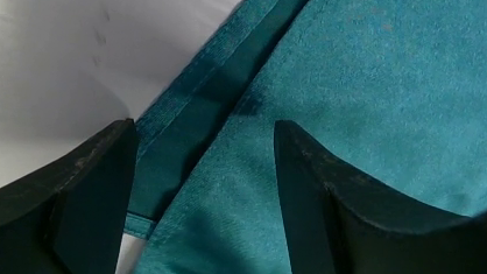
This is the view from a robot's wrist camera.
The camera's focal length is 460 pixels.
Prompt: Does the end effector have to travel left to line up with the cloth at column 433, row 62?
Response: no

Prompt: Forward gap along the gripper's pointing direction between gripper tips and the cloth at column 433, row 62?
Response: ~29 mm

